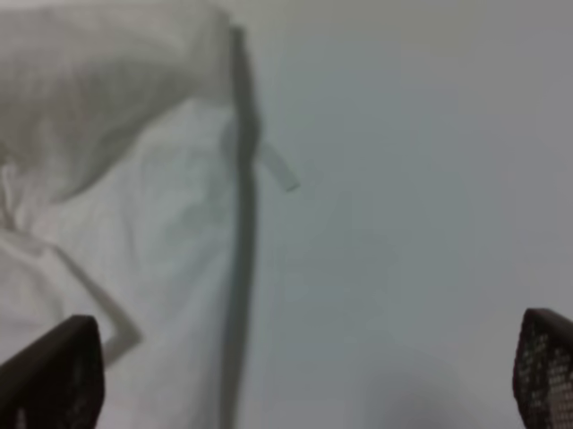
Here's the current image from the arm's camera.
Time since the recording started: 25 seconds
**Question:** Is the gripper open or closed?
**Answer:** The gripper is open.

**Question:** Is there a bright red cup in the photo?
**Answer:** No, there is no red cup in view.

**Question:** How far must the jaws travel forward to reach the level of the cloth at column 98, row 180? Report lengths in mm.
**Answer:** 159

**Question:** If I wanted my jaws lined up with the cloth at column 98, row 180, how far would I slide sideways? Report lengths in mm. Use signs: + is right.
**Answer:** -97

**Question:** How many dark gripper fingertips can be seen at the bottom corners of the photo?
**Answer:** Two.

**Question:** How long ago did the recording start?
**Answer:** 25 seconds ago

